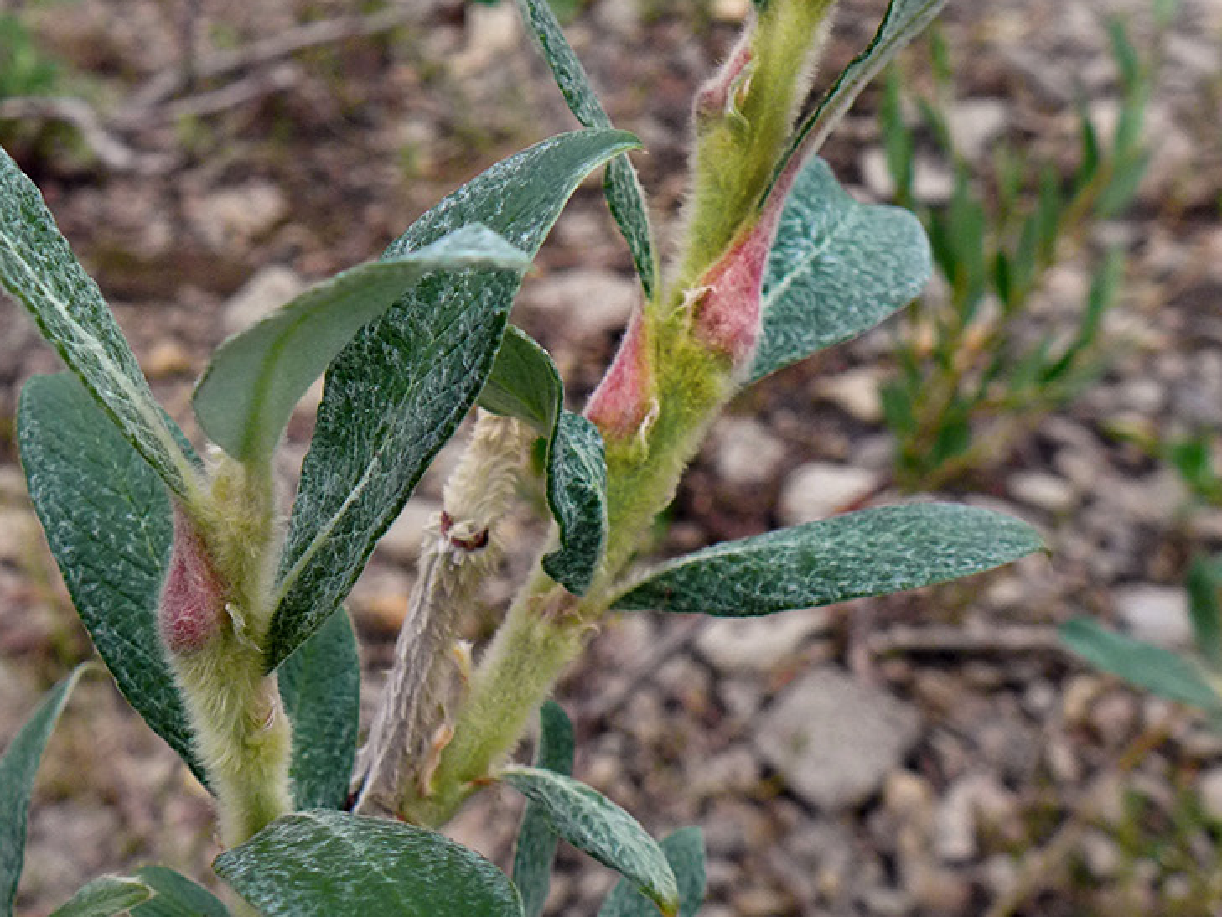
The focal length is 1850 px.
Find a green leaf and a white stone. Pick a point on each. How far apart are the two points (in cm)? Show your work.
Green leaf: at (414, 383), depth ≈ 15.6 cm
White stone: at (835, 740), depth ≈ 43.1 cm
Difference across the image ≈ 11.6 cm
Depth difference = 43.1 - 15.6 = 27.5 cm
Straight-line distance = sqrt(difference across the image^2 + depth difference^2) = sqrt(11.6^2 + 27.5^2) = 29.8 cm
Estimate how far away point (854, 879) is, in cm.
40.6
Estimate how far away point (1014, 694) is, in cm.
45.1
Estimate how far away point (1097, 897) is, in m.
0.400
